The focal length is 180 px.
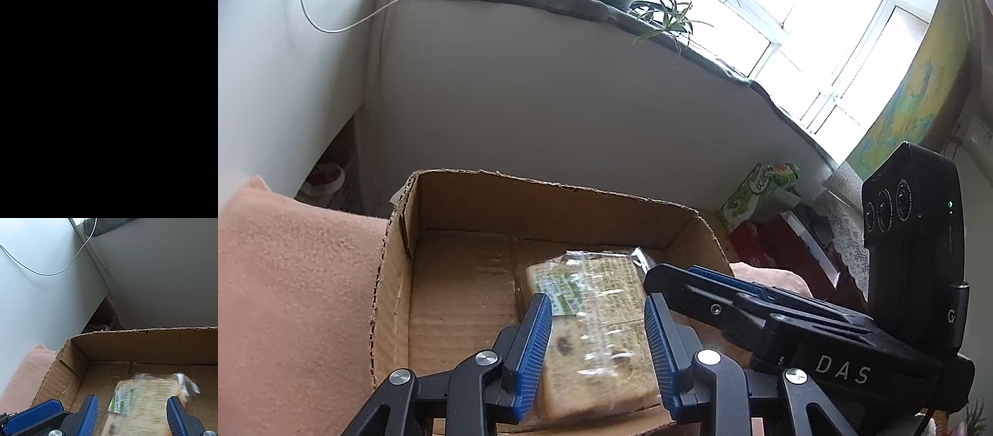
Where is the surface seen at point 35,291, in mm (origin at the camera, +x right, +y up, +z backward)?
(-216, 110, -503)

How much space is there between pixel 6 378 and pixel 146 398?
403 mm

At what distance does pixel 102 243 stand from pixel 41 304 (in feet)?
1.007

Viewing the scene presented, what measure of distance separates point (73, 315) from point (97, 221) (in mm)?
339

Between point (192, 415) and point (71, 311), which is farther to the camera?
point (71, 311)

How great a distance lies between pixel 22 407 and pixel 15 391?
0.213ft

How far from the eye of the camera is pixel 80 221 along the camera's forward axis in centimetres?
59.7

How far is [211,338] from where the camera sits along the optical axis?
16.8 cm

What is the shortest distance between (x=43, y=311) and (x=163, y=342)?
0.420 metres

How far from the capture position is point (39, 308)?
0.517 metres

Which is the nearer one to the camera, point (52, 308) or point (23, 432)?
point (23, 432)

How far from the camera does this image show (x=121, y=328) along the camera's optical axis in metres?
0.889

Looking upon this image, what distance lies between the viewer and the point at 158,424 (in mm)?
139

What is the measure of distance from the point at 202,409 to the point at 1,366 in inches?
17.85

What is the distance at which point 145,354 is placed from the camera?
231 mm

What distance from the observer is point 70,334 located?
613mm

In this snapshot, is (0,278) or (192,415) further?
(0,278)

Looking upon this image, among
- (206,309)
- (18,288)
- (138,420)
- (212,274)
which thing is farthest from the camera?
(206,309)

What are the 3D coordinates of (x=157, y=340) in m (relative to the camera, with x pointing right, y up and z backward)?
(0.056, -0.015, -0.205)

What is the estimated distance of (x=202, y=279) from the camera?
54.0cm

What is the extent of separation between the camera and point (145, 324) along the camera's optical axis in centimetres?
82.9

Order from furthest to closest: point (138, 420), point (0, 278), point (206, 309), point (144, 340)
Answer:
point (206, 309) → point (0, 278) → point (144, 340) → point (138, 420)

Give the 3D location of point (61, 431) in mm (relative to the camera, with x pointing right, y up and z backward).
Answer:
(-24, -48, -75)
